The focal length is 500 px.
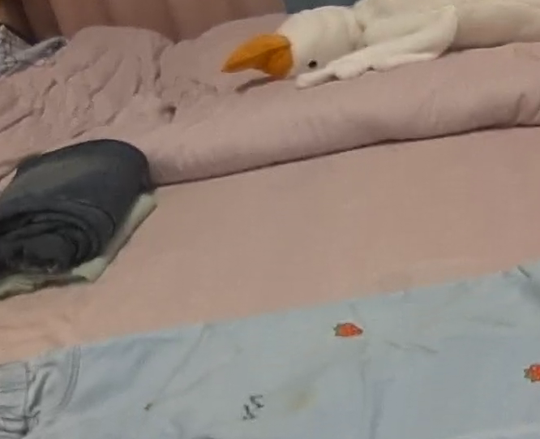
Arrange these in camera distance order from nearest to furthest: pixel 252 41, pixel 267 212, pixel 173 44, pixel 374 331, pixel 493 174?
1. pixel 374 331
2. pixel 493 174
3. pixel 267 212
4. pixel 252 41
5. pixel 173 44

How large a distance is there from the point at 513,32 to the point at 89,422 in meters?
0.740

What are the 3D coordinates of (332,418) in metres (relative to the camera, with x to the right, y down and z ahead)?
(0.032, 0.104, 0.249)

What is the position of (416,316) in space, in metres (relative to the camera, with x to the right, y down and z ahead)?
(0.104, 0.068, 0.340)

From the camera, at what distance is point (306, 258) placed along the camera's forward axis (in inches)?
17.97

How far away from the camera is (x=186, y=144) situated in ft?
2.304

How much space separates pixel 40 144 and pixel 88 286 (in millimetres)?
487

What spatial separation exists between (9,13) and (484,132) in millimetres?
1586

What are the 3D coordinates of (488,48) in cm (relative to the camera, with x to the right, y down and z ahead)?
(31.9, -27.5, 68.5)

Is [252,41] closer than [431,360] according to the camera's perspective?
No

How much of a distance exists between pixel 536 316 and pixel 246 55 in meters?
0.663

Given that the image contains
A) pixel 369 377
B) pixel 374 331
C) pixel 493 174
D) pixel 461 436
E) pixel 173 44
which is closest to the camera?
pixel 461 436

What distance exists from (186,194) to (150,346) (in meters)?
0.333

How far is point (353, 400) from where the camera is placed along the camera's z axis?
257 mm

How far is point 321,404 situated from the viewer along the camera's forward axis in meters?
0.257

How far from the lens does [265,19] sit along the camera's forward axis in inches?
47.12

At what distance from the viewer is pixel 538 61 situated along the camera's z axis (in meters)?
0.576

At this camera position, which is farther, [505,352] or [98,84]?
[98,84]

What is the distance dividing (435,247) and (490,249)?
48mm

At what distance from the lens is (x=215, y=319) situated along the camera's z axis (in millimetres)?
421

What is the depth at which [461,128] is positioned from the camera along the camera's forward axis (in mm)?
588

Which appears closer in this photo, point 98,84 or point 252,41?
point 252,41

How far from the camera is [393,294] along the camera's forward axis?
1.213 feet
